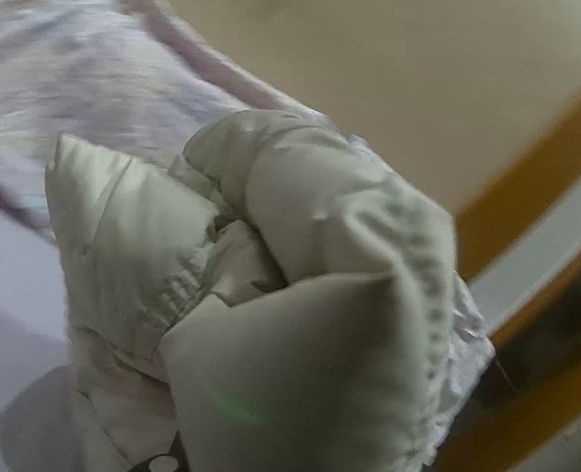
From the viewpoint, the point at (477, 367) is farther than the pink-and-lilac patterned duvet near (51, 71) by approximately 47 cm.
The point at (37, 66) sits 35 cm from the camera.
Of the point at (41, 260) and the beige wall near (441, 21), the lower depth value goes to the point at (41, 260).
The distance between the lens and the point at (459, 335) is 73 cm.
